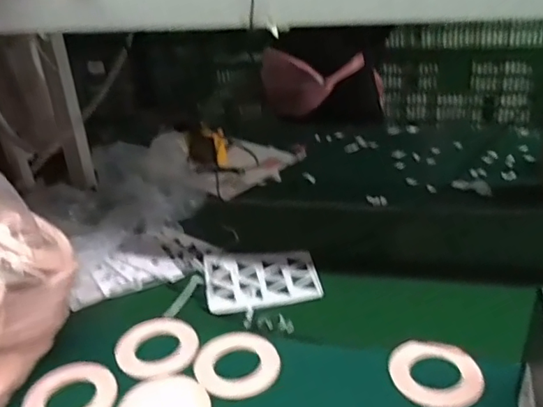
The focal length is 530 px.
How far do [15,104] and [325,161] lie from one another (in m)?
0.682

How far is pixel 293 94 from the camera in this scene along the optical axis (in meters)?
1.444

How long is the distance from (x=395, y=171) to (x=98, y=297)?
2.189 feet

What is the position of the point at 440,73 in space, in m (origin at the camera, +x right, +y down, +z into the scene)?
(0.612, -0.472, 1.941)

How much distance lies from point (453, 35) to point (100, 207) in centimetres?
137.9

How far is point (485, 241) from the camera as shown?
3.336 feet

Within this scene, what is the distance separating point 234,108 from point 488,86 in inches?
36.76

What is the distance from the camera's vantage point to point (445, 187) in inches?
41.14

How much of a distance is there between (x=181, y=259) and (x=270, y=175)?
338 millimetres

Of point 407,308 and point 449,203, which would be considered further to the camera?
point 449,203

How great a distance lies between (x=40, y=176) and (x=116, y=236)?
0.566m

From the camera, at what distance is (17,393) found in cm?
62.3

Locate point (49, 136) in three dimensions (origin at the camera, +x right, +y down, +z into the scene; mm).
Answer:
(-473, -142, 1142)

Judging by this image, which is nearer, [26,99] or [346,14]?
[346,14]

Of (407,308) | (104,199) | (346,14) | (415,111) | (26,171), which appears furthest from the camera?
(415,111)

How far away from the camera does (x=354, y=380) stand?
625 mm

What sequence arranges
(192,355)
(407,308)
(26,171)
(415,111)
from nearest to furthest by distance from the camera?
1. (192,355)
2. (407,308)
3. (26,171)
4. (415,111)

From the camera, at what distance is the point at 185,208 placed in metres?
1.006

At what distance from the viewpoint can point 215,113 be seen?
7.034 feet

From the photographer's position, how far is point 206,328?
0.742 metres

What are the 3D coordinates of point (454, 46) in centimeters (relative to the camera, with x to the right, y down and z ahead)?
(63.8, -54.8, 186.1)

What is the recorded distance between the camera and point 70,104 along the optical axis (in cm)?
106.7

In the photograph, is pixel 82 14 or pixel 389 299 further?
pixel 389 299
